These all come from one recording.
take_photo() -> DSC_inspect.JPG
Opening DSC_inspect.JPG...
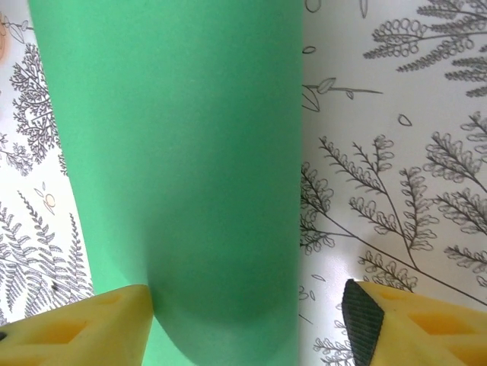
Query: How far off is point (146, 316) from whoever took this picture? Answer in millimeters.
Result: Maybe 89 mm.
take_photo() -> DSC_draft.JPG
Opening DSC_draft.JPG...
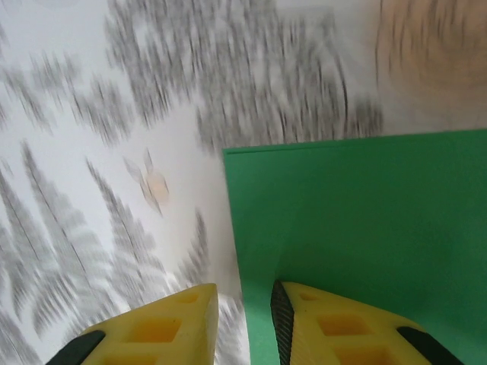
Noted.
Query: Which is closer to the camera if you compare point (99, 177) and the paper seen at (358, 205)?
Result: That's the paper seen at (358, 205).
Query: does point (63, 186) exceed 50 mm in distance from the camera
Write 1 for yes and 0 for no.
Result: 1
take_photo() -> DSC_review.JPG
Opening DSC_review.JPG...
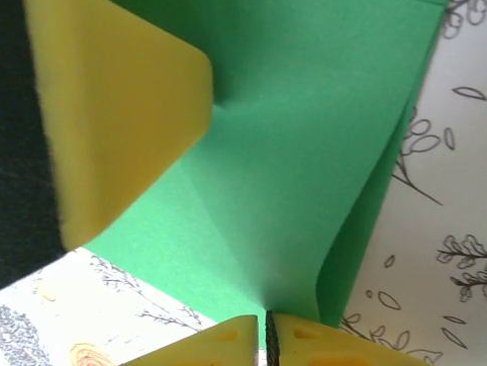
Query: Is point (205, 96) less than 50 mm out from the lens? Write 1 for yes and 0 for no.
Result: 0
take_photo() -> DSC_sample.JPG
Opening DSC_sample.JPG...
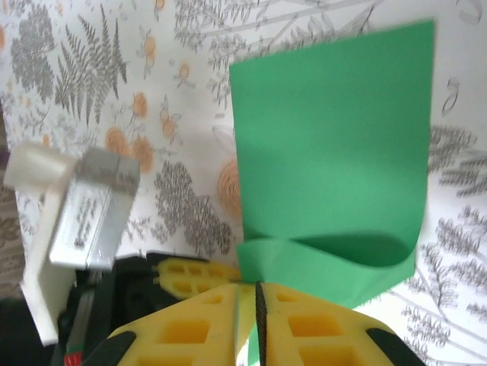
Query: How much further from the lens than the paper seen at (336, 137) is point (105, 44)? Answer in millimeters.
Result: That's about 113 mm.
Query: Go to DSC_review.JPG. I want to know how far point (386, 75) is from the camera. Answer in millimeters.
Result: 66 mm, roughly.
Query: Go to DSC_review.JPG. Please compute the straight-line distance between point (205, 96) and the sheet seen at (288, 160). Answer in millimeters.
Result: Just about 21 mm.
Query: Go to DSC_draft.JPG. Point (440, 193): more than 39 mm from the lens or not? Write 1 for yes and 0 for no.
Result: 1
